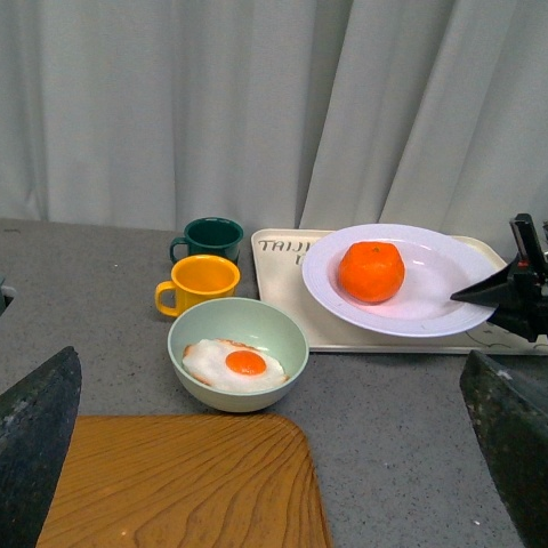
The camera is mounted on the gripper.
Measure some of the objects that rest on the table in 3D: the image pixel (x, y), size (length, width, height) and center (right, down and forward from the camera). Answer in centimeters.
light green bowl: [254, 322]; [13.0, 12.8, 5.4]; [-3.5, 8.8, 44.6] cm

